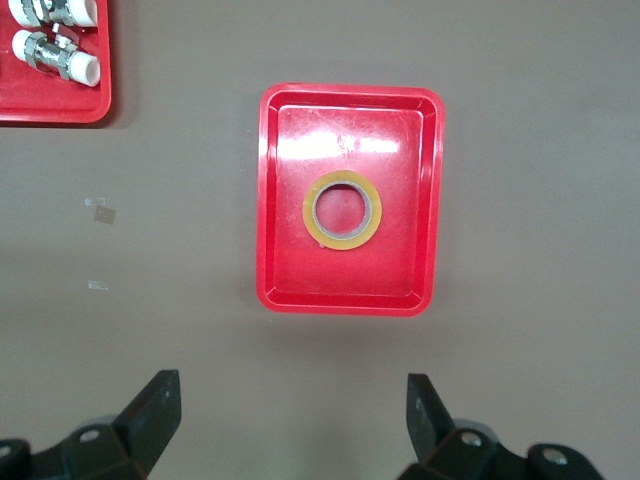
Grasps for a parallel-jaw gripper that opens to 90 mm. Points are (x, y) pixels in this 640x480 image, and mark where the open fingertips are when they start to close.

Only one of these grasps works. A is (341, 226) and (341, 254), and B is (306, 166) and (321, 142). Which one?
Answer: A

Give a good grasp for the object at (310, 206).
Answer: [[350, 196], [366, 172]]

